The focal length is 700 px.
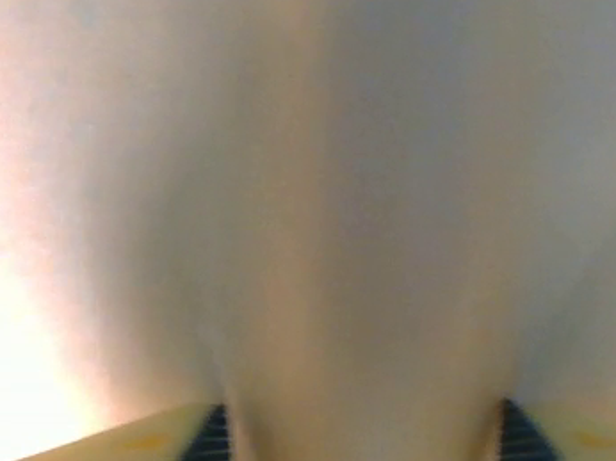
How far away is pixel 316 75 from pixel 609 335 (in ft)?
0.164

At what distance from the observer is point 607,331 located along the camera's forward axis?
88 mm

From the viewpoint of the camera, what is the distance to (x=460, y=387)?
0.306 ft

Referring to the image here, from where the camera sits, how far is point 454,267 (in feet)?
0.280

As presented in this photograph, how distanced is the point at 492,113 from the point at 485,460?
5.1cm

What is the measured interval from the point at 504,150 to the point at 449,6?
0.058 ft

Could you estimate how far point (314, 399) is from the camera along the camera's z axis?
0.096 m

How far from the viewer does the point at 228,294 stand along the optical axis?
0.295 ft

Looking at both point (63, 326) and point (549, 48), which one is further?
point (63, 326)

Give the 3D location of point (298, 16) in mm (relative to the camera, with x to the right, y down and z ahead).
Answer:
(-1, -23, 74)

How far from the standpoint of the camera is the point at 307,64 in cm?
7.6

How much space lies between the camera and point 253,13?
74 millimetres

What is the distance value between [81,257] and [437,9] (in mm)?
53

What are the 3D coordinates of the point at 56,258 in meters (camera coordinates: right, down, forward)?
(-0.031, 0.003, 0.090)

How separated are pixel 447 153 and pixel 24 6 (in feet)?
0.162

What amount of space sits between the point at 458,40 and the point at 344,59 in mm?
13

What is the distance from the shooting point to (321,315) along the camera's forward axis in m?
0.090

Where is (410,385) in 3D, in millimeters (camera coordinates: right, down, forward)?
(14, 20, 94)

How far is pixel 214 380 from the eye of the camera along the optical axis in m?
0.096
